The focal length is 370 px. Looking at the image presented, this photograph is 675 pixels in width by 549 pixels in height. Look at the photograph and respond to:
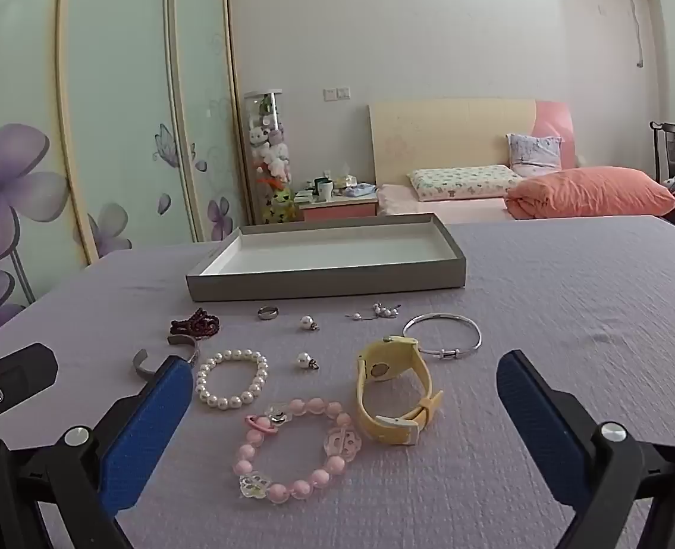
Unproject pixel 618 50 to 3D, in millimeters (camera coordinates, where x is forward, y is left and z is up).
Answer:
(1865, -2256, 1745)

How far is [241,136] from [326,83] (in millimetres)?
682

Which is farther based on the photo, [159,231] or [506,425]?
[159,231]

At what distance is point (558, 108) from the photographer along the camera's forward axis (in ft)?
6.798

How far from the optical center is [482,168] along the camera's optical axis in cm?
214.6

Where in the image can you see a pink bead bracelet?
(299, 451)

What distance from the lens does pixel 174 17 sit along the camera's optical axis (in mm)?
1284

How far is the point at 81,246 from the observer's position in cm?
86.3

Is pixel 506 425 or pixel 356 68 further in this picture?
pixel 356 68

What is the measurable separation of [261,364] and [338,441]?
0.106m

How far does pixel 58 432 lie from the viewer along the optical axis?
0.713 ft

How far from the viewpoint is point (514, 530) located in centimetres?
13.9

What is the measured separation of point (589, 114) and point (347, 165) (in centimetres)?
193.1

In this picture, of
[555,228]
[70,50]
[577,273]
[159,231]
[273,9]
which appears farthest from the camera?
[273,9]

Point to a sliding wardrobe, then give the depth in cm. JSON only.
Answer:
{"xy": [121, 103], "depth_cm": 106.2}

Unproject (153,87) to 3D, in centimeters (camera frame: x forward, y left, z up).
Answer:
(126.7, 79.1, 77.9)

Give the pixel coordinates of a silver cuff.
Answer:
(150,362)

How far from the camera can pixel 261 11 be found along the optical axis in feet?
6.548

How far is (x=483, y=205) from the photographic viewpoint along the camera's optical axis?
5.919 ft

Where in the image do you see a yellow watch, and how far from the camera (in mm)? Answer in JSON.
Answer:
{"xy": [394, 395], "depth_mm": 257}

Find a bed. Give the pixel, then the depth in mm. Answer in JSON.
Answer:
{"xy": [495, 206], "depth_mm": 1754}

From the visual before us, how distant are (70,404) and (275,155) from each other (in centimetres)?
212.3

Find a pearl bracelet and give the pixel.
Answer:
(232, 380)
